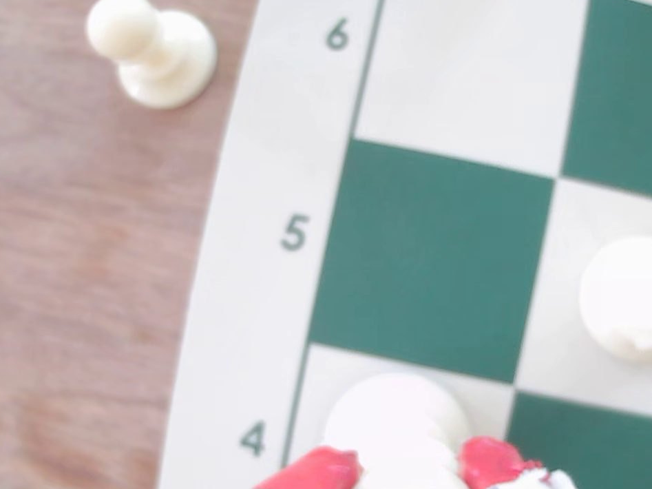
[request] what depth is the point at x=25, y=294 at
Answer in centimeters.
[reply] Depth: 15.7 cm.
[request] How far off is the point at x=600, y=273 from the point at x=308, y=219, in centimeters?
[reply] I get 5.1 cm.
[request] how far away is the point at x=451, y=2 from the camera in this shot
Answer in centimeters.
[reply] About 14.7 cm from the camera.
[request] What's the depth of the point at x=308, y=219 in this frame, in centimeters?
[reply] 14.9 cm, roughly.
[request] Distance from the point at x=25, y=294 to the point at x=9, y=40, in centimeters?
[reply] Approximately 5.3 cm.
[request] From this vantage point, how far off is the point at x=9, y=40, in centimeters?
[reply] It's roughly 16.0 cm from the lens.
